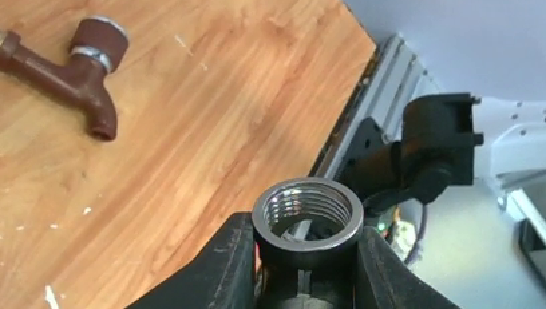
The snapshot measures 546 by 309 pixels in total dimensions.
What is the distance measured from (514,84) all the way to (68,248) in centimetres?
67.8

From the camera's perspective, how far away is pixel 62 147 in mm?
408

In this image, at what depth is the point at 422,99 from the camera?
0.548m

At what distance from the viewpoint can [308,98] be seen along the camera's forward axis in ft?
2.069

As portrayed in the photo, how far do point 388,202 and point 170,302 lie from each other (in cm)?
51.1

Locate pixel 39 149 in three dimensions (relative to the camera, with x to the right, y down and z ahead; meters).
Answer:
(-0.155, -0.004, 0.396)

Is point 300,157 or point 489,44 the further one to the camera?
point 489,44

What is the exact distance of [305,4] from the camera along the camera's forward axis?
695 mm

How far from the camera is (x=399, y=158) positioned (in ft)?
1.868

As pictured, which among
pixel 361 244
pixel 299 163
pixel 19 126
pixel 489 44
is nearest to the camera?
pixel 361 244

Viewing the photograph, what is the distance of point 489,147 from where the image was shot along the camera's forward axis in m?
0.503

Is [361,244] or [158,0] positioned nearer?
[361,244]

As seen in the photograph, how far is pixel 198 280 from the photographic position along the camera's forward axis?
10.0 cm

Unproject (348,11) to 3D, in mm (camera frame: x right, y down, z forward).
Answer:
(102, -191, 769)

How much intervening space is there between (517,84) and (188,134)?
550 millimetres

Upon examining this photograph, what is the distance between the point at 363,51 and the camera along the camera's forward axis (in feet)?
2.470

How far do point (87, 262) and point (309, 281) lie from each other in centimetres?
29.5

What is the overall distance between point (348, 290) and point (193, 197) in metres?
0.350

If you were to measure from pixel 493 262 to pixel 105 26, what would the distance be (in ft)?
1.996

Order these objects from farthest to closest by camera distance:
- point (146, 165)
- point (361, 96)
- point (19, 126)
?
point (361, 96)
point (146, 165)
point (19, 126)

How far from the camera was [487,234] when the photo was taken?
2.643 ft

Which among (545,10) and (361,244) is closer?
(361,244)

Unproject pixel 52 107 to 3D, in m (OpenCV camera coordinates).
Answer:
(-0.154, -0.033, 0.415)
